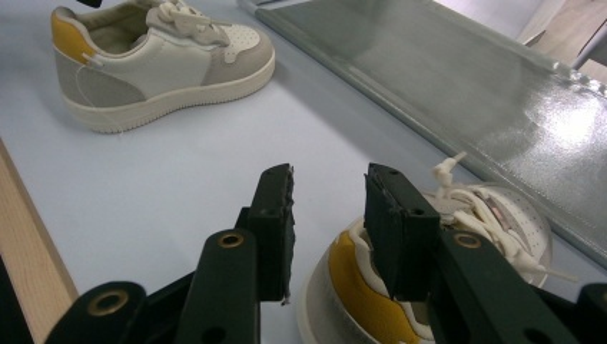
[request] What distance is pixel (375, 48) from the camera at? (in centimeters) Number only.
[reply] 34.5
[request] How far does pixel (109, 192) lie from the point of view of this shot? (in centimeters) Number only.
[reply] 19.1
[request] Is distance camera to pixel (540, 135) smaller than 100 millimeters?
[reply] Nope
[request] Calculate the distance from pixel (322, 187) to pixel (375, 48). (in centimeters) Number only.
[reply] 20.7
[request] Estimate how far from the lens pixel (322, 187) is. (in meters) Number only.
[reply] 0.217
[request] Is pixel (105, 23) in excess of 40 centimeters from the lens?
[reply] Nope
